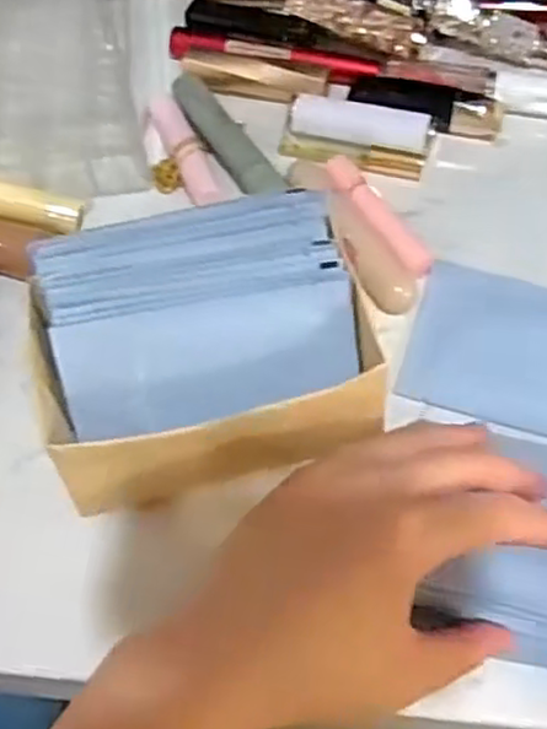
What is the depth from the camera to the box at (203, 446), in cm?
33.5
